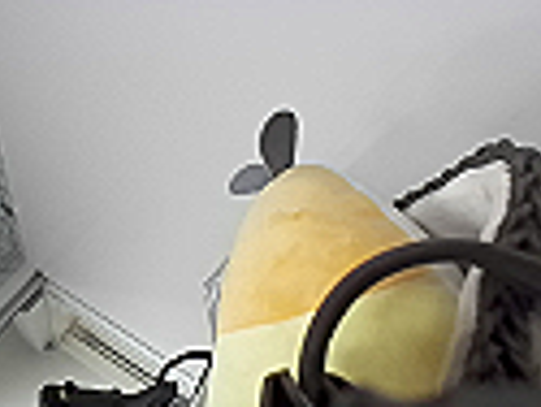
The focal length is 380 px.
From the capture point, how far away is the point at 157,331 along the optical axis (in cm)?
134.1

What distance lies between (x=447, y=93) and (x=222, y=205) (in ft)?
1.282

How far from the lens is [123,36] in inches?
19.38

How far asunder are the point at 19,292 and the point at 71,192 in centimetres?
75.2

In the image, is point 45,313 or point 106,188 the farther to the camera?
point 45,313

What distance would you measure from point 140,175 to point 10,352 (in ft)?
7.416

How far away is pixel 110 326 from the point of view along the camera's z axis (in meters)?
1.489

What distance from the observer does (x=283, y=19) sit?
394 mm

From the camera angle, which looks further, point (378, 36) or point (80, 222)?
point (80, 222)

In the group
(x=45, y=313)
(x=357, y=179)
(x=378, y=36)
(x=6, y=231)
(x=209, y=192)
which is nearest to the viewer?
(x=378, y=36)

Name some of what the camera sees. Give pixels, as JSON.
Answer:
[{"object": "yellow plush", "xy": [322, 270]}]

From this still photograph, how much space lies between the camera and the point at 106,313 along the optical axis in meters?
1.492

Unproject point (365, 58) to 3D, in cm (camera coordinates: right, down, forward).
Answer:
(9.5, -14.6, 38.9)

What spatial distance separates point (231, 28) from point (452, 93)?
24.1 cm

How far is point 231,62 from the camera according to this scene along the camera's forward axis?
1.489 feet

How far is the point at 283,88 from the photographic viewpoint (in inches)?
17.69

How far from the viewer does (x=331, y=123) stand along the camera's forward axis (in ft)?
1.500

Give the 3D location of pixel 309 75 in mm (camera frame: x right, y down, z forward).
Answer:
(43, -142, 426)
